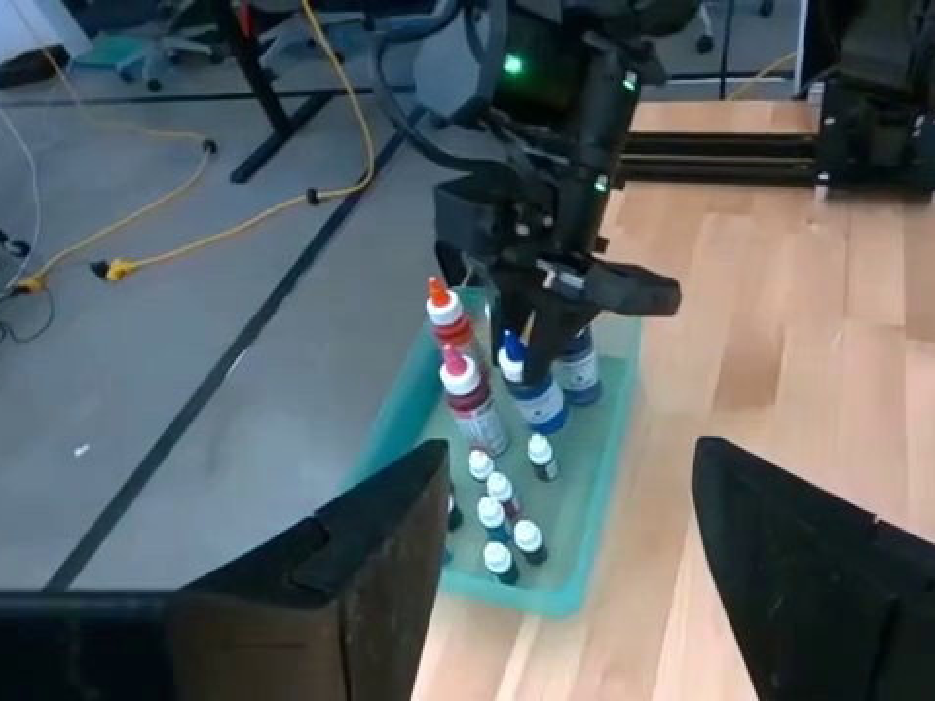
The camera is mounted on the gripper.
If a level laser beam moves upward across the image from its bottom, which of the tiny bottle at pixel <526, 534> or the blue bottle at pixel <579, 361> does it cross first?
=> the tiny bottle
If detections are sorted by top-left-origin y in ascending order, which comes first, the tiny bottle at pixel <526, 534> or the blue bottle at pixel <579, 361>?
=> the blue bottle
